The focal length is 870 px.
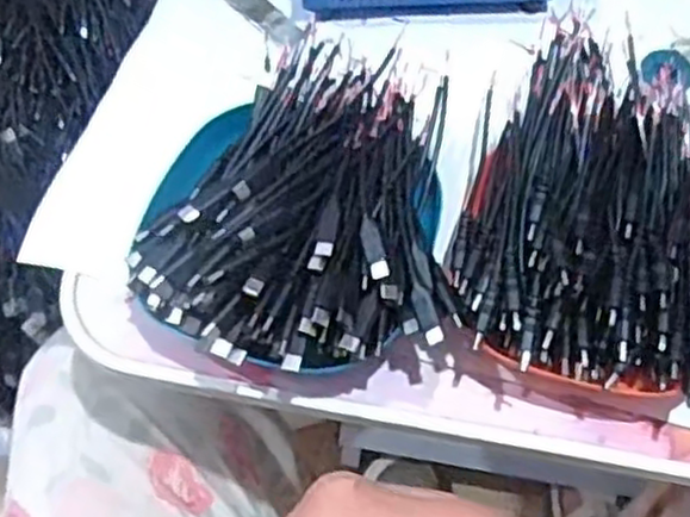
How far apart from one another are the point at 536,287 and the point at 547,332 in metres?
0.021

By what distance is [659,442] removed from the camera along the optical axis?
1.311ft

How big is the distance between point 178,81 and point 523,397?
266 millimetres

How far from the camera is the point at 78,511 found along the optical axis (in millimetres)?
496

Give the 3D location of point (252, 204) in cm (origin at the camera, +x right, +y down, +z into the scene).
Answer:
(-4.2, -2.5, 40.7)

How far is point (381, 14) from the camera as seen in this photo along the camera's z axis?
51.7 centimetres

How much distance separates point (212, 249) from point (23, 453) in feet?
0.697

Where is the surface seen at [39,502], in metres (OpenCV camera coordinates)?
(-0.167, 0.134, 0.498)

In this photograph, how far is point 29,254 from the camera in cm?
46.3

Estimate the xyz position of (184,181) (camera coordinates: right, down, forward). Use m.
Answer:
(-0.078, -0.037, 0.436)

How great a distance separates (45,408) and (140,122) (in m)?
0.172

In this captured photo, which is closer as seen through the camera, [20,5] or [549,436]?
[549,436]

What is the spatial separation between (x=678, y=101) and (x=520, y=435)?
0.191 m

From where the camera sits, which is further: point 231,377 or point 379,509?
point 231,377

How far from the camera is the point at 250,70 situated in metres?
0.513

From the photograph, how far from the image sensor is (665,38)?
0.509 m

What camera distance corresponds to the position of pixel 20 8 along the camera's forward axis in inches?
32.79

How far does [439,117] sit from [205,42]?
0.524 ft

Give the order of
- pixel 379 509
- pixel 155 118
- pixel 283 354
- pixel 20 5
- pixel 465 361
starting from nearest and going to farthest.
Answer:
pixel 379 509 → pixel 283 354 → pixel 465 361 → pixel 155 118 → pixel 20 5

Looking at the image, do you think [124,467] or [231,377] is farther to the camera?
[124,467]

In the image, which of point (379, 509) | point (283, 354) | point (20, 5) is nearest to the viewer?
point (379, 509)

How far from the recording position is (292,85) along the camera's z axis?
0.445m

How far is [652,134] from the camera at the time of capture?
42.1cm
